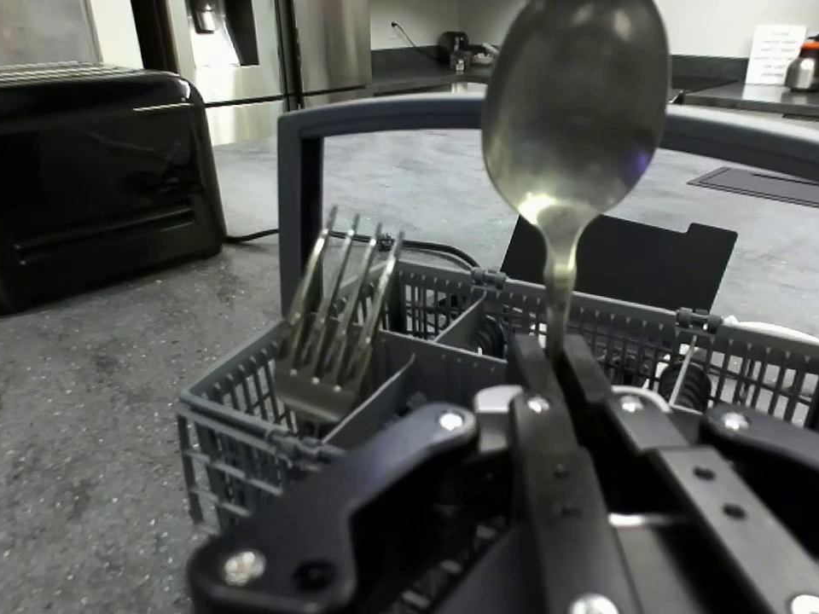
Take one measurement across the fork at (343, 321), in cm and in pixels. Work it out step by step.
Real span ~ 3.8 cm
Opposite edges: (291, 308), (376, 330)
Apparent span = sqrt((376 - 291)**2 + (330 - 308)**2) = 88 px
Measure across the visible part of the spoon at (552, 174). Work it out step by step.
Real span ~ 3.5 cm
Opposite edges: (487, 170), (638, 181)
Apparent span = sqrt((638 - 487)**2 + (181 - 170)**2) = 151 px
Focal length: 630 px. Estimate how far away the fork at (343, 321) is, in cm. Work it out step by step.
Depth = focal length * real span / apparent span = 630 * 3.8 / 88 = 27.2 cm
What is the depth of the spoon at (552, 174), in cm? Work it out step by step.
Depth = focal length * real span / apparent span = 630 * 3.5 / 151 = 14.6 cm
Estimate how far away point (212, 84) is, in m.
2.407
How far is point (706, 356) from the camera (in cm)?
27.2
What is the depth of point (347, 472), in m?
0.105
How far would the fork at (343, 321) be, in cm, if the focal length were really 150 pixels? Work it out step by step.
Depth = focal length * real span / apparent span = 150 * 3.8 / 88 = 6.5 cm
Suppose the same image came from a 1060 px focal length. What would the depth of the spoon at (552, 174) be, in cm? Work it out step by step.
Depth = focal length * real span / apparent span = 1060 * 3.5 / 151 = 24.6 cm
